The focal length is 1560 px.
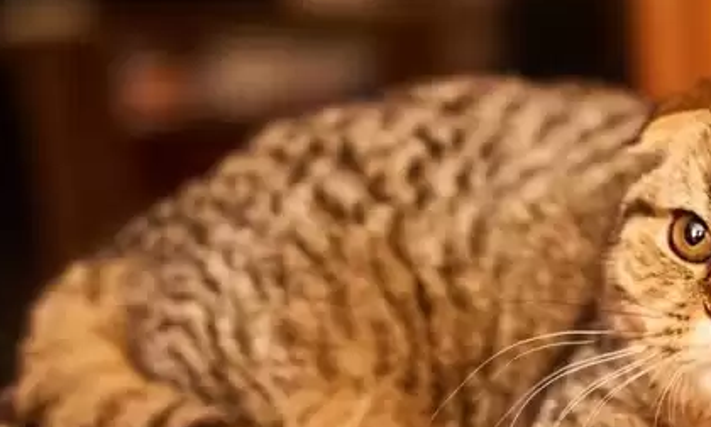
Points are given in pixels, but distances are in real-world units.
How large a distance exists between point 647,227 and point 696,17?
135 centimetres

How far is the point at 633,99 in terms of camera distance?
1.55 meters

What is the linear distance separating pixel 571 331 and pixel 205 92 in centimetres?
145

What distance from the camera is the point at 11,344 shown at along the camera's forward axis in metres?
2.66

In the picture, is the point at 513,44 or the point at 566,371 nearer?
the point at 566,371

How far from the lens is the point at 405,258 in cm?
143

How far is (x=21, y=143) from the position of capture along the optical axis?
103 inches

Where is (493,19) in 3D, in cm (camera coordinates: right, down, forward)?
(23, -33, 264)

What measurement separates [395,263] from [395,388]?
113 millimetres

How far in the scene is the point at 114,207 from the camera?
252cm

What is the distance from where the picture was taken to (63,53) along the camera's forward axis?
2503mm

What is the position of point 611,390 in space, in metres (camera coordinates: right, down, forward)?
(0.20, 0.14, 1.23)

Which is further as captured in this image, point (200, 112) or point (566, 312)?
point (200, 112)

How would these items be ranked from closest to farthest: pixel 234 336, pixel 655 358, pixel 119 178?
pixel 655 358, pixel 234 336, pixel 119 178

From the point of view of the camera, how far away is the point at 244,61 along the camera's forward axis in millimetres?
2644

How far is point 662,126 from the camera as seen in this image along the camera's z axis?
1.23 m

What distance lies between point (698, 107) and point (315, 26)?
142 centimetres

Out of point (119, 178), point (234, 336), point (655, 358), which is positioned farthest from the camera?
point (119, 178)

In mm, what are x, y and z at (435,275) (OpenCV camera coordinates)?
(73, 56, 1415)

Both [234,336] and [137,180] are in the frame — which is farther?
[137,180]

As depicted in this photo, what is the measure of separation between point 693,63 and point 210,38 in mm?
786

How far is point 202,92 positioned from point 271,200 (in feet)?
3.92

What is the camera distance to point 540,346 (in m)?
1.35
